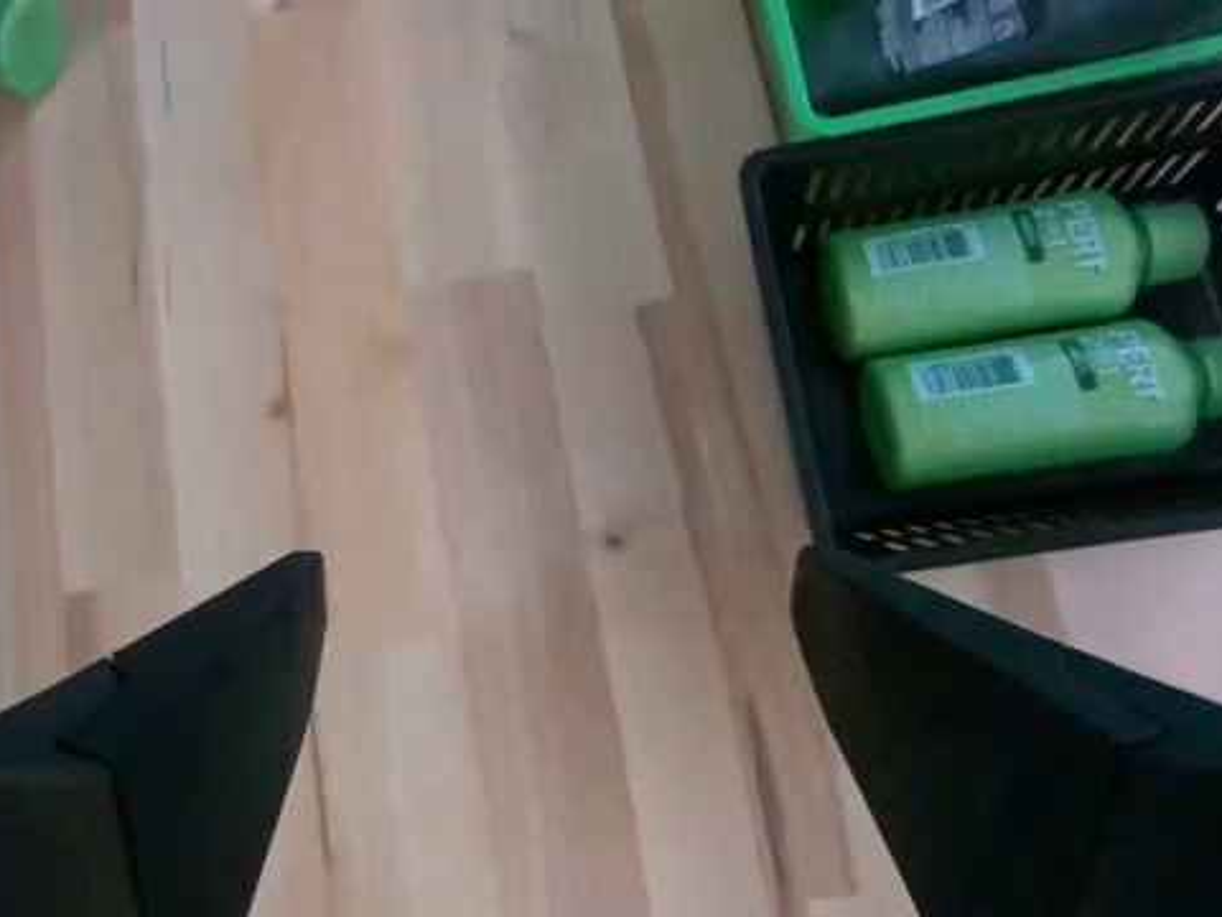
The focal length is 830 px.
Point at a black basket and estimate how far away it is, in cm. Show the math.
Position in the image: (1202, 136)
Edges: (1027, 104), (1104, 540)
Span in the image = √((1104 − 1027)² + (540 − 104)²) = 443 px
Actual span ≈ 11.0 cm
Depth = focal length × actual span / span in the image = 830 × 11.0 / 443 = 20.6 cm
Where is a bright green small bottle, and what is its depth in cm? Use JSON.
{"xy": [3, 36], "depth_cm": 29.3}
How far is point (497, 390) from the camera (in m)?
0.269
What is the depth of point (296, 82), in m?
0.300
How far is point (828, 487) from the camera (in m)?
0.247
